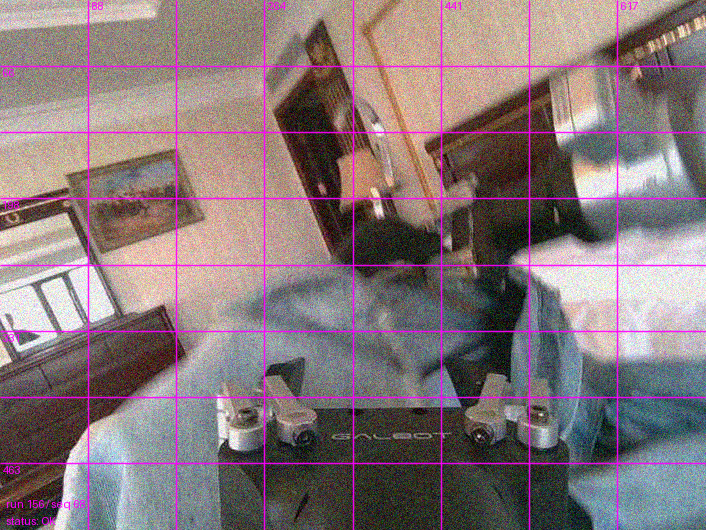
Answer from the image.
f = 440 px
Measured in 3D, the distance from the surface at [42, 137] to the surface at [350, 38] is 7.6 ft.
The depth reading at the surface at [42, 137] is 10.2 ft.
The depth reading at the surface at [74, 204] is 10.4 ft.
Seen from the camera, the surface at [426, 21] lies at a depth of 7.6 ft.
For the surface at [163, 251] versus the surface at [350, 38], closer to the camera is the surface at [350, 38].
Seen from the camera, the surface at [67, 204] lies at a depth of 10.3 ft.
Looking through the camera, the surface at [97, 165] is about 10.8 ft away.
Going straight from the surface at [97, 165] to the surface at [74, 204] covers 1.2 ft.
